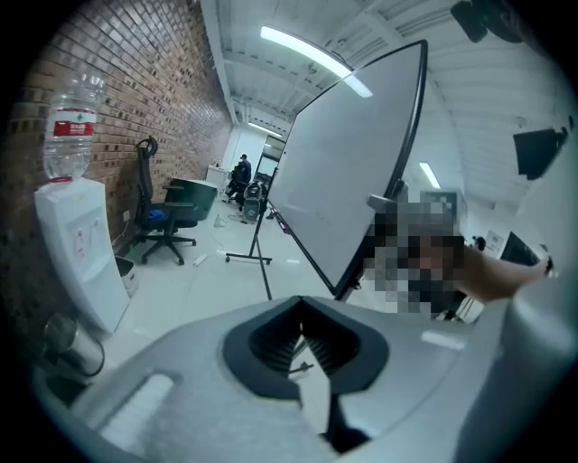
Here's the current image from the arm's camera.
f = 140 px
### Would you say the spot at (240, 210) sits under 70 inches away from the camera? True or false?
false

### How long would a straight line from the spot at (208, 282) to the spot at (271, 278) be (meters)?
0.637 meters

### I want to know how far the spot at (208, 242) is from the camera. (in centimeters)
153.9 centimeters

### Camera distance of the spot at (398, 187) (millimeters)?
246 millimeters

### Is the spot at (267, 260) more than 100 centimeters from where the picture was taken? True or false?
true

